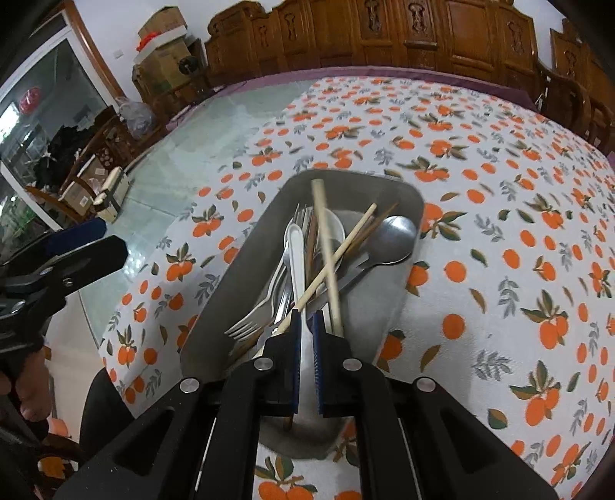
range to the big metal spoon near column 396, row 240: 19.2 centimeters
the white plastic spoon near column 294, row 246 depth: 20.0 centimeters
range to the surface at column 262, row 250: 20.1 centimeters
